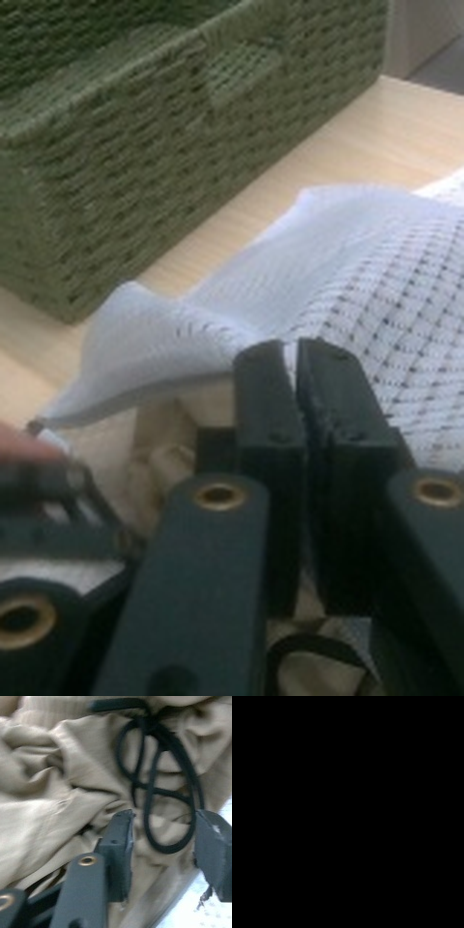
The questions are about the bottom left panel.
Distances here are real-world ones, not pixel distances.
(1) Let me check the distance from the point at (x=106, y=841) to the point at (x=210, y=860). No need to be exact.
Solution: 4 centimetres
(2) what is distance of the point at (x=123, y=845) to the camera
No need to be exact.
Solution: 7 centimetres
(3) depth from camera for the point at (x=210, y=860)
No need to be exact.
Solution: 8 centimetres
